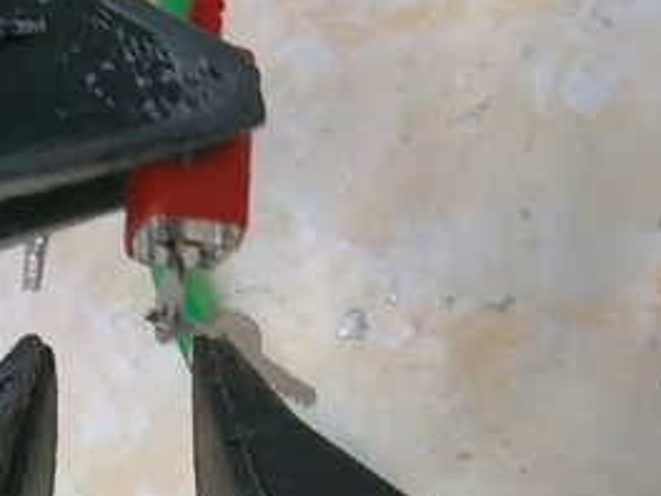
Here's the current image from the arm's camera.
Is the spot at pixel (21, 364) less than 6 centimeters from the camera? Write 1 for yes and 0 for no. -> 0
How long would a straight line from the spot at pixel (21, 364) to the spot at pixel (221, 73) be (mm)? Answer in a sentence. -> The Euclidean distance from the spot at pixel (21, 364) to the spot at pixel (221, 73) measures 55 millimeters.
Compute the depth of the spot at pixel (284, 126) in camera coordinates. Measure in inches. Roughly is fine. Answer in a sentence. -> The spot at pixel (284, 126) is at a depth of 12 inches.
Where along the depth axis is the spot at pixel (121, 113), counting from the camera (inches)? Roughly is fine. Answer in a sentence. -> The distance between the lens and the spot at pixel (121, 113) is 6 inches.
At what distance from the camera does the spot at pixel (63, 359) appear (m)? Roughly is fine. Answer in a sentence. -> Seen from the camera, the spot at pixel (63, 359) lies at a depth of 0.34 meters.
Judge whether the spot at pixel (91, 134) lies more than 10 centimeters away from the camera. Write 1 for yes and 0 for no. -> 1
